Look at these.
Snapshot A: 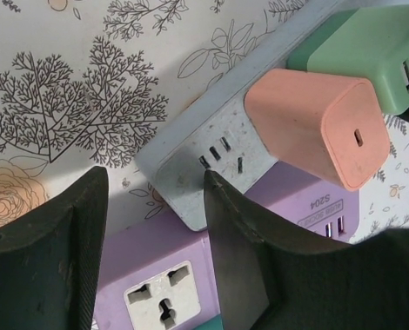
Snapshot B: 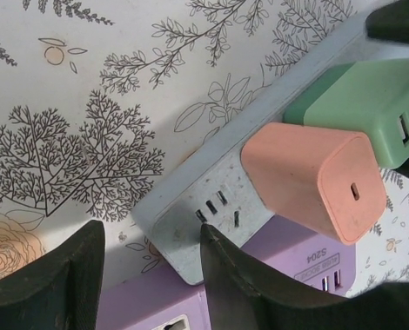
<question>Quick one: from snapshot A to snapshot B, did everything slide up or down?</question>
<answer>down</answer>
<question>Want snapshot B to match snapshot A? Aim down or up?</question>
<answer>down</answer>
